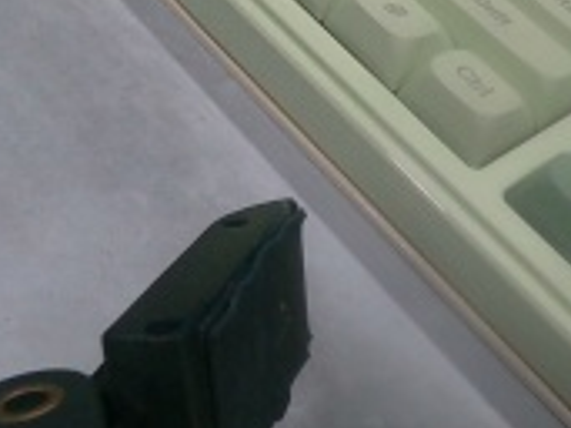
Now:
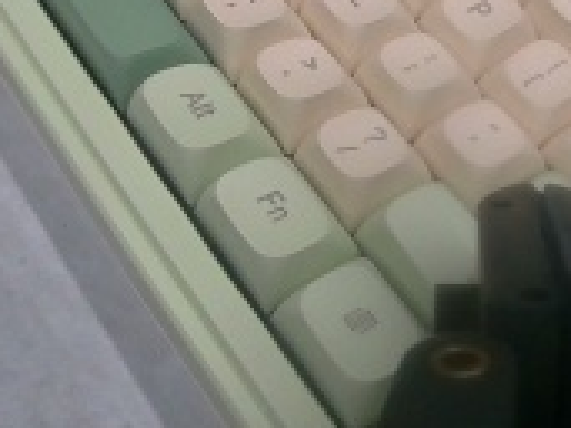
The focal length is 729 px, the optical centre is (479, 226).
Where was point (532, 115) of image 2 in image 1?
out of view
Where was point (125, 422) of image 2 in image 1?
[200, 116]
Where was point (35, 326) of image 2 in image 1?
[120, 52]
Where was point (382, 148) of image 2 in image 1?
out of view
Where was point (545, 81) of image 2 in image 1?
out of view
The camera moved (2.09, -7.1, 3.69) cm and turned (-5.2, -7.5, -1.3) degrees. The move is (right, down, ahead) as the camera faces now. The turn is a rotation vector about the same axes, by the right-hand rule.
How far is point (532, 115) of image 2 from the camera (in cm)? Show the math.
Same point in image 1: out of view, so can't triangulate
Estimated depth: about 13.3 cm
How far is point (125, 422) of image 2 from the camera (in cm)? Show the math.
Same point in image 1: (200, 116)
Lens distortion: small
With the camera's turn undone = (200, 116) rotated by (5.2, 7.5, 1.3) degrees = (304, 48)
Parallax in y = 48 - 422 = -374 px
Pixels from centre = 48 - 226 = -178 px
Depth = (focal length * move down - pixels from centre * move ahead) / parallax = (729 * (-7.1) - (-178) * 3.69) / (-374) = (-5175.9 - (-656.82)) / (-374) = -4519.08 / (-374) = 12.1 cm
